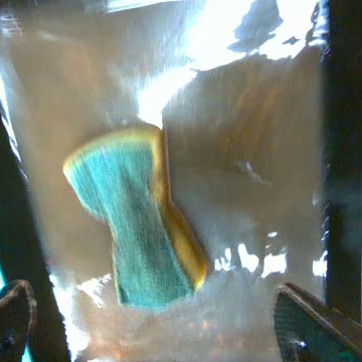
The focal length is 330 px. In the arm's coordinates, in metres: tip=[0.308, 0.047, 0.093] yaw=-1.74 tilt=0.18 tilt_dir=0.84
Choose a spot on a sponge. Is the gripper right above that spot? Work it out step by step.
Sponge: at (133, 226)
Where the gripper would land: (177, 184)
Error right in the picture ≈ -0.020 m
Error up in the picture ≈ -0.017 m
Picture right, in the arm's axes = (cos(yaw), sin(yaw)) = (cos(-1.74), sin(-1.74)) = (-0.168, -0.986)
Picture up, in the arm's axes = (-sin(yaw), cos(yaw)) = (0.986, -0.168)
Move = error right * picture right + error up * picture up = -0.020 * (-0.168, -0.986) + (-0.017) * (0.986, -0.168) = (-0.013, 0.023) m
Goal = tip + move = (0.308, 0.047) + (-0.013, 0.023) = (0.295, 0.070) m
Distance to move = sqrt((-0.013)^2 + 0.023^2) = 0.026 m
Lined up (within 0.02 m)? 0.026 >= 0.02, so no
